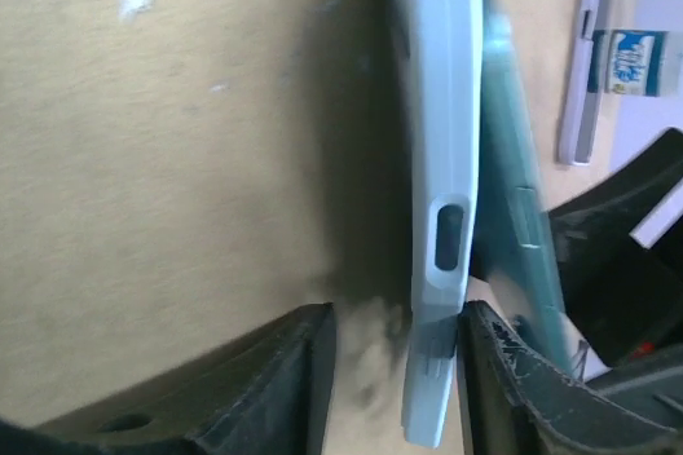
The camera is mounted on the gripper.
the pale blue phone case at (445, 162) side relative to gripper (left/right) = right
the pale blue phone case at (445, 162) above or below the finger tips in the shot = above
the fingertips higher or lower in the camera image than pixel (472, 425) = higher
